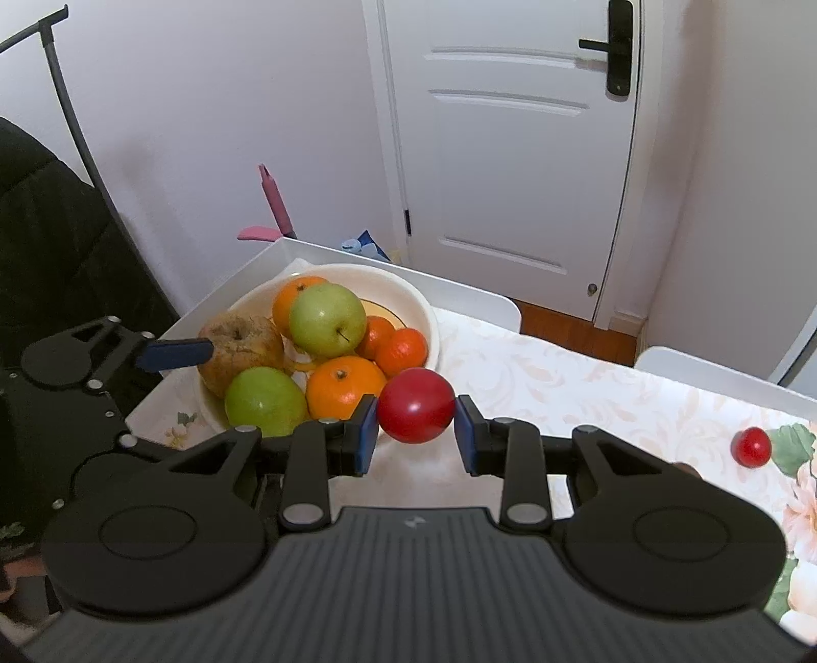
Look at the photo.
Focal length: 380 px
<question>Not the length, the width: how wide is the red round fruit at (415, 404)? No need to be exact. Don't use digits.</question>
<answer>three centimetres</answer>
<question>How far does the red round fruit at (415, 404) lie from the point of view of this shot? No need to be exact. Don't use digits.</question>
<answer>thirteen centimetres</answer>
